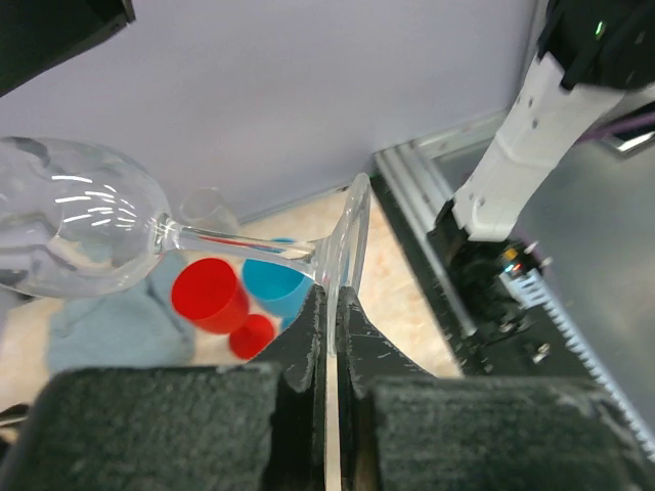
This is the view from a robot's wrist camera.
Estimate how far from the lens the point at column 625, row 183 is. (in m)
0.64 m
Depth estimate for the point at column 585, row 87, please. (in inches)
12 in
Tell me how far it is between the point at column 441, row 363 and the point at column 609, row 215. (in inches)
14 in
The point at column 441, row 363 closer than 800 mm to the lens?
yes
